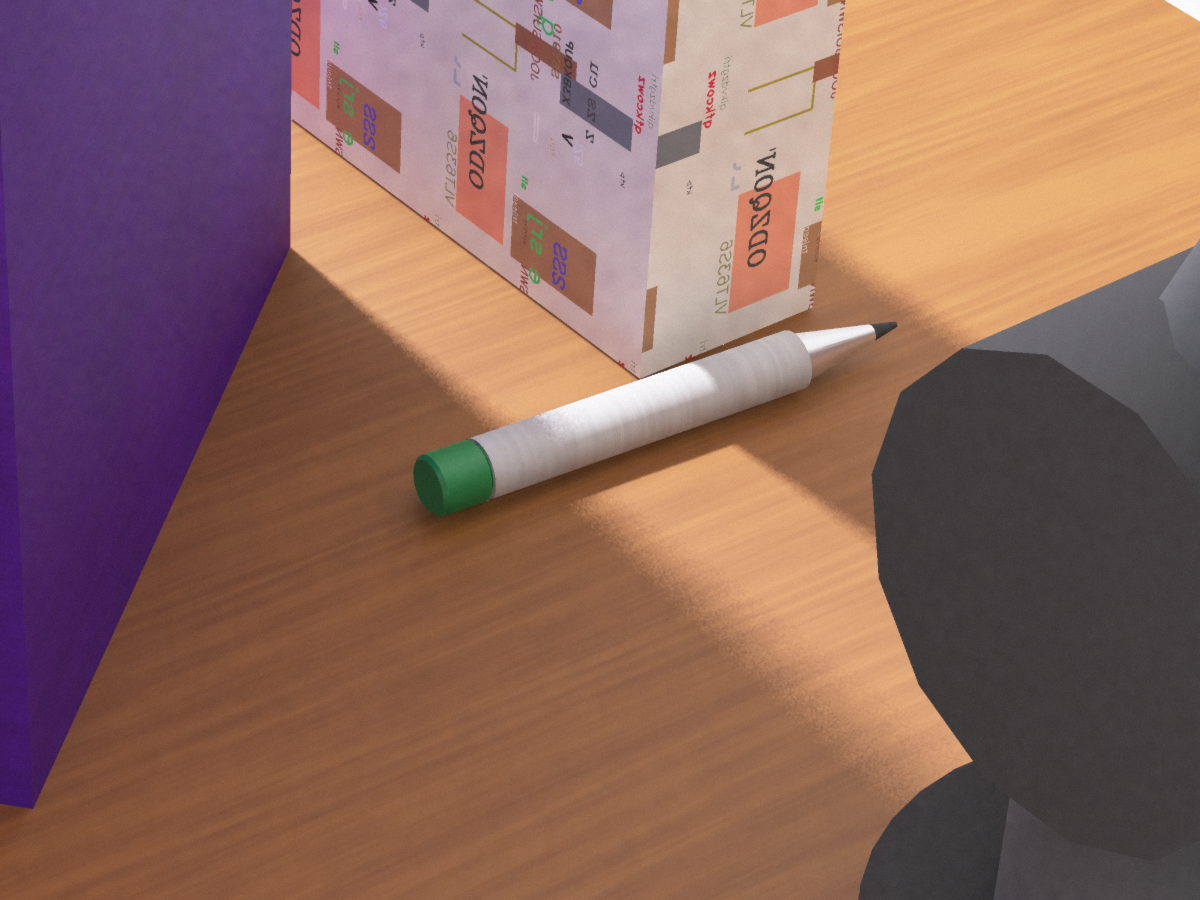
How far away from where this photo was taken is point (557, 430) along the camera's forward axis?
34.58 inches

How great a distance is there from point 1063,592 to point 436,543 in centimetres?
26.4

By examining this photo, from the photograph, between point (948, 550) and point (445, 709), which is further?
point (445, 709)

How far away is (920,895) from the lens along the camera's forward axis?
72.1 centimetres

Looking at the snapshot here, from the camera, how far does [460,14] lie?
3.058 ft

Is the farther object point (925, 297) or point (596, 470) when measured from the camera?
point (925, 297)

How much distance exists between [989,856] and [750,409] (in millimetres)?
210

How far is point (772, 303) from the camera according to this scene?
942 mm

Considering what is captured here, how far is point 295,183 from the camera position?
3.253ft

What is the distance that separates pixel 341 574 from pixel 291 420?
6.3cm

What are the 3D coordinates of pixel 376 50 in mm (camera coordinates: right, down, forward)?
(-60, -107, 970)

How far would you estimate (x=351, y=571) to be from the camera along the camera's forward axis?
85.3cm

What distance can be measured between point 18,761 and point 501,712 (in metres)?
0.11

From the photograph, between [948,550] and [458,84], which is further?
[458,84]

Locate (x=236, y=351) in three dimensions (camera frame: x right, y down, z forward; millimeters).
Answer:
(-92, -25, 917)

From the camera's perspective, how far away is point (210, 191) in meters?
0.86

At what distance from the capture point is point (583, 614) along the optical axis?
0.84 m
